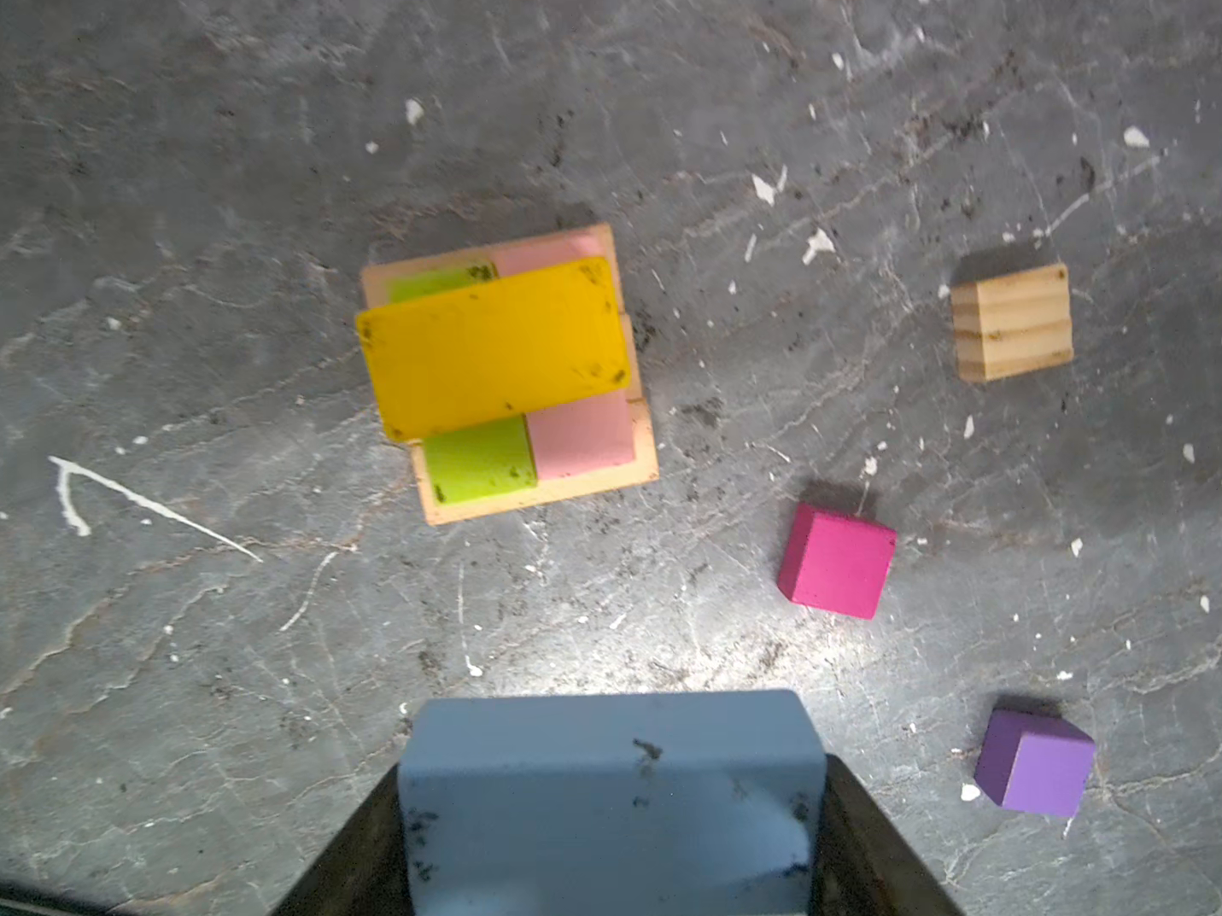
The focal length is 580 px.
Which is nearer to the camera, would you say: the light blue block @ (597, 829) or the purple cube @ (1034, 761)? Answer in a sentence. Weighing the light blue block @ (597, 829) against the purple cube @ (1034, 761) for camera distance, the nearer is the light blue block.
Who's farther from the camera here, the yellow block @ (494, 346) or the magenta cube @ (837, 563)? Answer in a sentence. Looking at the yellow block @ (494, 346) and the magenta cube @ (837, 563), the one further back is the magenta cube.
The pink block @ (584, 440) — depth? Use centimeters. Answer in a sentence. The pink block @ (584, 440) is at a depth of 16.4 cm.
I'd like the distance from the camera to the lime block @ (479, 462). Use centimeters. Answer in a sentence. In this image, the depth of the lime block @ (479, 462) is roughly 16.3 cm.
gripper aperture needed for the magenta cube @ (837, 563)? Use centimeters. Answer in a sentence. The physical width of the magenta cube @ (837, 563) comes out to 3.4 cm.
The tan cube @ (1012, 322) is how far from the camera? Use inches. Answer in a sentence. The distance from the camera to the tan cube @ (1012, 322) is 7.2 in.
